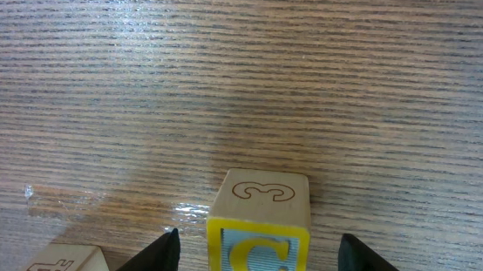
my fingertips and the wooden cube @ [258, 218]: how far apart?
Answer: The wooden cube @ [258, 218] is 20mm away.
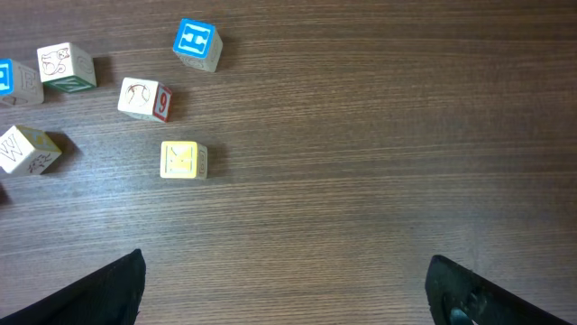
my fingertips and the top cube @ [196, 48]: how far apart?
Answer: The top cube @ [196, 48] is 214mm away.
